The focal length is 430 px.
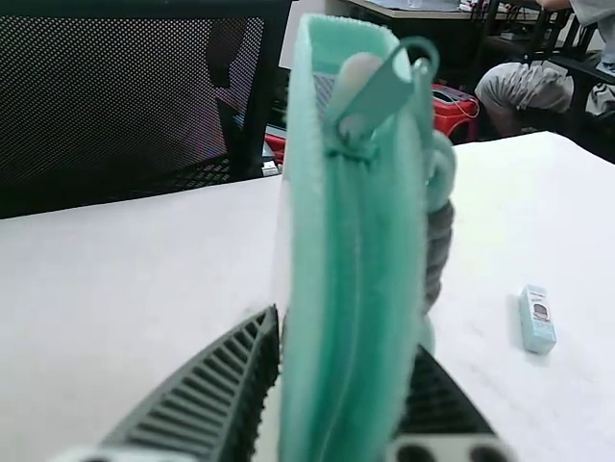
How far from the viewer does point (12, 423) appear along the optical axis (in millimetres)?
239

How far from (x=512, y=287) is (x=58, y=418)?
317 mm

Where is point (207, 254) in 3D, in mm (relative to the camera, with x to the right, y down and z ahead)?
(-82, 17, 350)

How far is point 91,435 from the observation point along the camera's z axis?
0.769 ft

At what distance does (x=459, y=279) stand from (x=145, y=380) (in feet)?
0.776

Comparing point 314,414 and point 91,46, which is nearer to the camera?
point 314,414

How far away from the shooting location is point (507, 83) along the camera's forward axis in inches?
54.13

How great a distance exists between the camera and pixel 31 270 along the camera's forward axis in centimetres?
33.3

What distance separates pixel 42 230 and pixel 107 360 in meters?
0.163

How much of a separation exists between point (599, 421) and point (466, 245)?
162 millimetres

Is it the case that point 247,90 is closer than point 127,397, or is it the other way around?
point 127,397

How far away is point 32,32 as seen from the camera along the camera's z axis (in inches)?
17.73

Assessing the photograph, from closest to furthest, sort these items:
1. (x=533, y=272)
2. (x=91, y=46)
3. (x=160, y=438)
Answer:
(x=160, y=438)
(x=533, y=272)
(x=91, y=46)

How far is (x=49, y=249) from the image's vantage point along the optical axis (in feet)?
1.157

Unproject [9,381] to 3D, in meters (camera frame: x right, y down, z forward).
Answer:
(-0.179, 0.088, 0.259)

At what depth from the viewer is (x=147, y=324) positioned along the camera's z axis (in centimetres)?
29.4

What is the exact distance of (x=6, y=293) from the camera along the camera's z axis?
0.314m
